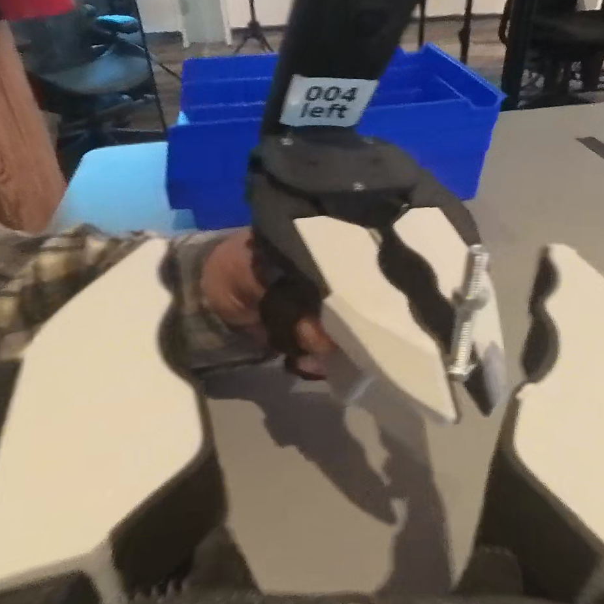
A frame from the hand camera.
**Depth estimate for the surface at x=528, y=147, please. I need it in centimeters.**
57.9 centimeters

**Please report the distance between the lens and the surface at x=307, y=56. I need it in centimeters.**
20.5 centimeters

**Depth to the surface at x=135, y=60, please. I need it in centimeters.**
234.4 centimeters

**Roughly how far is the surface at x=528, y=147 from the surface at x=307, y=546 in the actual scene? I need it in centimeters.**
51.4 centimeters

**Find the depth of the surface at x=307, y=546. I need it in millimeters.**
249 millimeters

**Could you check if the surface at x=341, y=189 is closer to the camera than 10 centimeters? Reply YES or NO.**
NO

